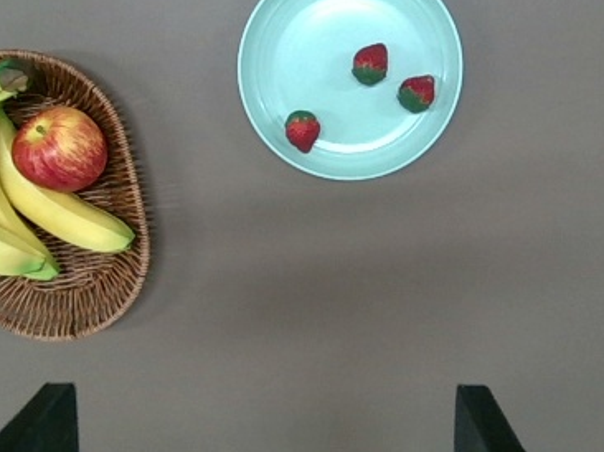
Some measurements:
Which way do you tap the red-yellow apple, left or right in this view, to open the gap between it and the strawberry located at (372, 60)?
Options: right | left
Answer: left
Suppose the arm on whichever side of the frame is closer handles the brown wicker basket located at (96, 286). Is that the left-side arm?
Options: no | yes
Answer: yes
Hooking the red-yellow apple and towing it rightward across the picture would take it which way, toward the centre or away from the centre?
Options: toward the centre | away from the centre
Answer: toward the centre
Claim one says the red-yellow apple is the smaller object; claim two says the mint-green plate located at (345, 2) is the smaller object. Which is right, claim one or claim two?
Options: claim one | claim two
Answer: claim one
